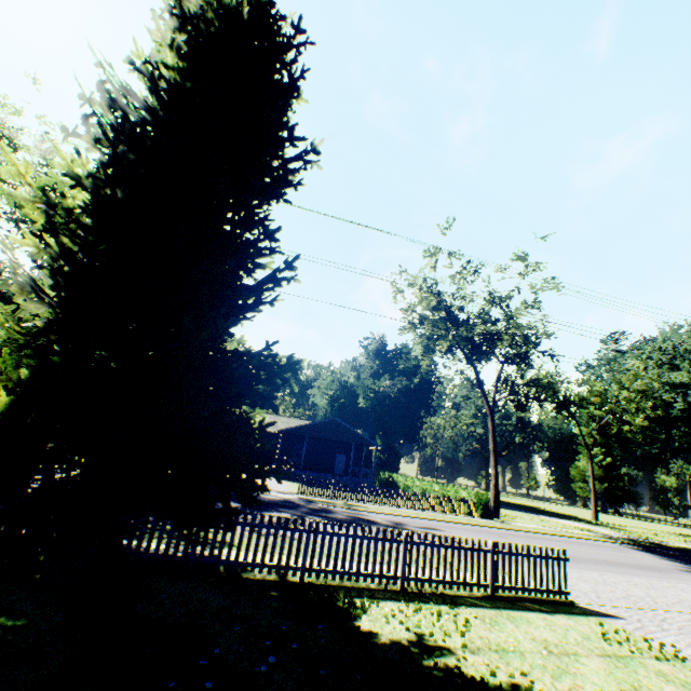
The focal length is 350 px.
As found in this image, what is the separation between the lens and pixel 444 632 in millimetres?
6422

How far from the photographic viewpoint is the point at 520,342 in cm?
2542

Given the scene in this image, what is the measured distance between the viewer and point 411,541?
8.85 metres

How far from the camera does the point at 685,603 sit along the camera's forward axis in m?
11.1

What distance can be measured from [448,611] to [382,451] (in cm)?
5653

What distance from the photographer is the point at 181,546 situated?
8.83 metres

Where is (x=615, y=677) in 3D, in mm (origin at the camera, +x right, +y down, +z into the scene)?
(4575, 5615, 5844)

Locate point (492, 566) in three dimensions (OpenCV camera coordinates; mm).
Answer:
(3892, 5831, 9125)

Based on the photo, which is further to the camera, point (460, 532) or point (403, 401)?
point (403, 401)

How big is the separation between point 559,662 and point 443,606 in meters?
2.36

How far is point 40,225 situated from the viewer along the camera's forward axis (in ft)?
21.6

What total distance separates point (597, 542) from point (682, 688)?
847 inches

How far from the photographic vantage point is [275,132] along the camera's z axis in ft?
27.6

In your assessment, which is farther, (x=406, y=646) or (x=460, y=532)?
(x=460, y=532)

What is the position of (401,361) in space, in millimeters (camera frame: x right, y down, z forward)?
(8585, 2417, 53344)

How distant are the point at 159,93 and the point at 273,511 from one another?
15875 millimetres

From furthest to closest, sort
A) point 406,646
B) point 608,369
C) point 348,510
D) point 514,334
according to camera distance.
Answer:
point 608,369 → point 514,334 → point 348,510 → point 406,646

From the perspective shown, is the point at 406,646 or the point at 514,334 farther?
the point at 514,334

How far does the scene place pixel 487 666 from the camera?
557 cm

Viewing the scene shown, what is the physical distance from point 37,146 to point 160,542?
23305mm

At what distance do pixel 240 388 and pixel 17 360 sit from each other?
10.1ft

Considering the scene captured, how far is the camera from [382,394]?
50031 millimetres

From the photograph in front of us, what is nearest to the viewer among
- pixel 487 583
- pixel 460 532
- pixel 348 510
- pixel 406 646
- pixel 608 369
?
pixel 406 646
